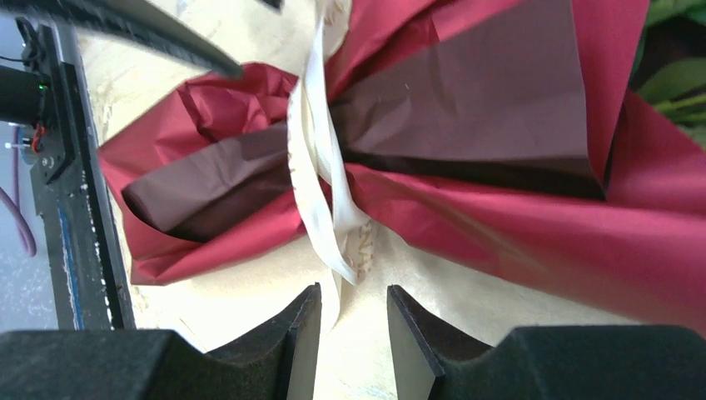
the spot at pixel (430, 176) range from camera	12.7 cm
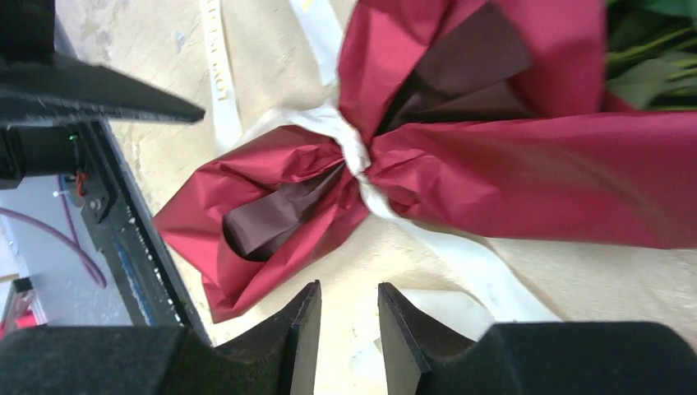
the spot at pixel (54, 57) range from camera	15.7 cm
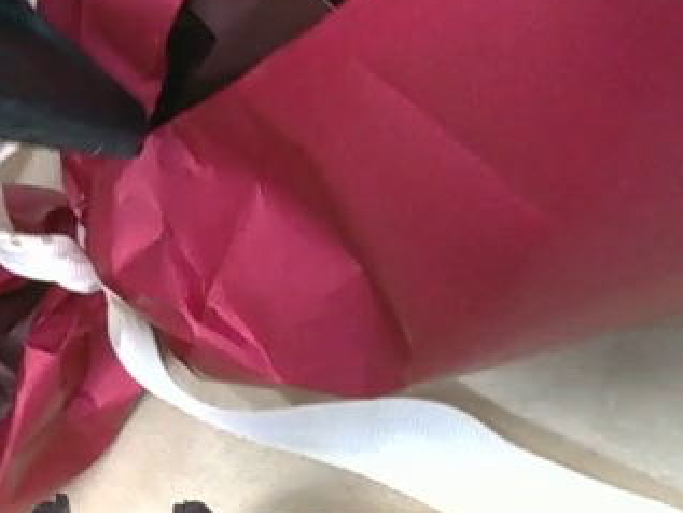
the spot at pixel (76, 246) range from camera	20.0 cm
